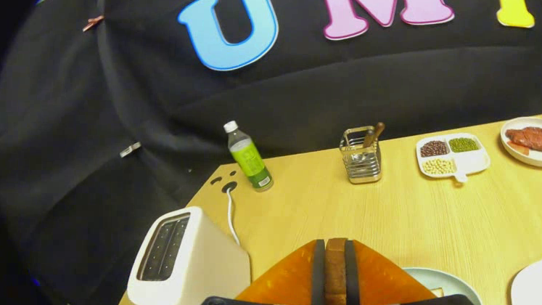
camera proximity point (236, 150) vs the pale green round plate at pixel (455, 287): The pale green round plate at pixel (455, 287)
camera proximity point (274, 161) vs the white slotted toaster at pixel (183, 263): The white slotted toaster at pixel (183, 263)
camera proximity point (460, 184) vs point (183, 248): Point (183, 248)
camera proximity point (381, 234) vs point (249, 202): Point (381, 234)
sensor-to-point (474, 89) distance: 45 cm
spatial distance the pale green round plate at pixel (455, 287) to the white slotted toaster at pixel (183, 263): 34 cm
